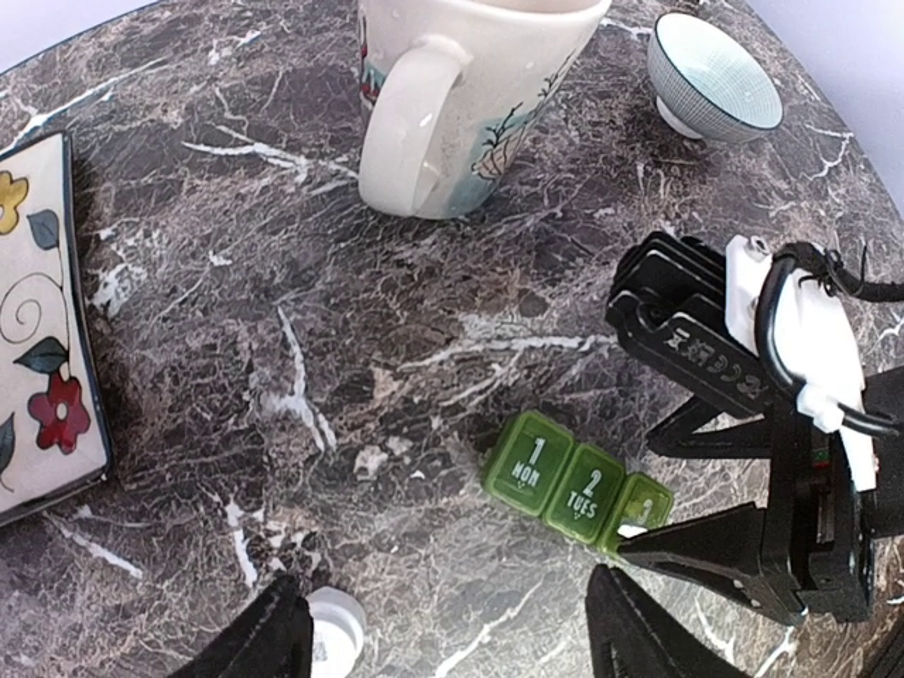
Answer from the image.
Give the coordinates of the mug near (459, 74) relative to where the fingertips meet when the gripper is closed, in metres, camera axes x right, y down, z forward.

(0.004, -0.137, 0.043)

